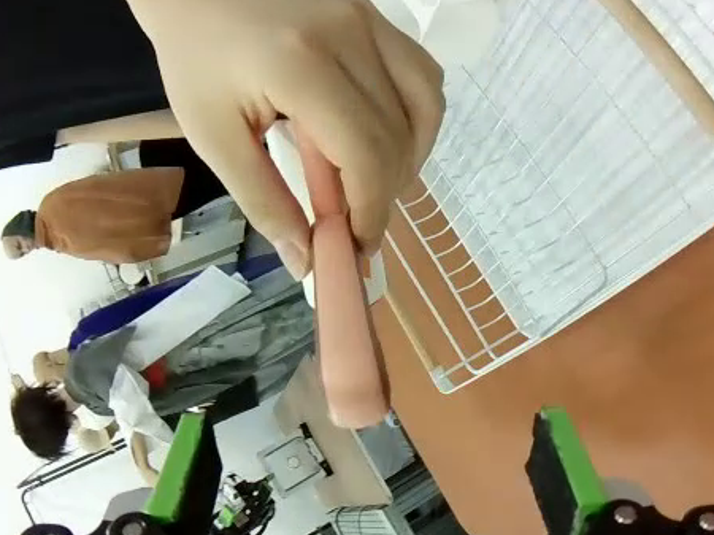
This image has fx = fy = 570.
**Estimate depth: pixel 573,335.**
I'd estimate 61 centimeters.

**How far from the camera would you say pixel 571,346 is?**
Somewhere near 61 centimeters.

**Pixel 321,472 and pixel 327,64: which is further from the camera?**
Pixel 321,472 is more distant.

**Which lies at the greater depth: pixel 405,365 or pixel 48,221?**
pixel 48,221

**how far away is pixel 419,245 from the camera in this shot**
Maybe 86 centimeters.

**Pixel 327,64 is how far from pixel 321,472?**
About 241 centimeters apart.

